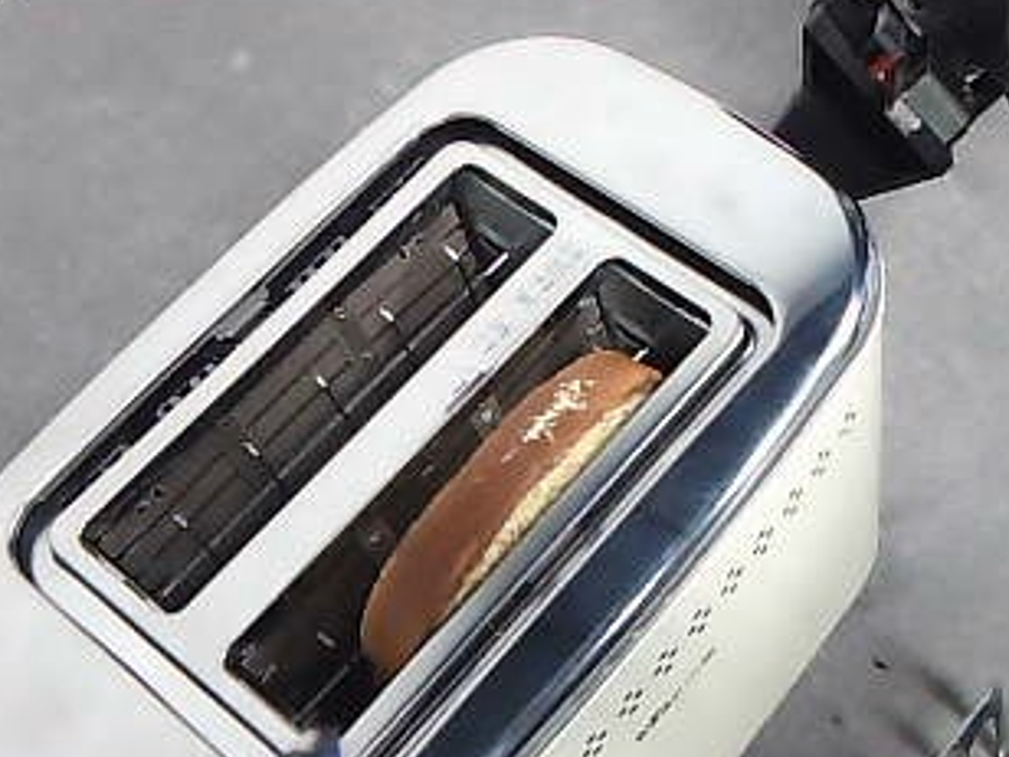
Query: Please, the length of the bread? Report lengths in mm. Answer in JSON.
Result: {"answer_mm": 98}
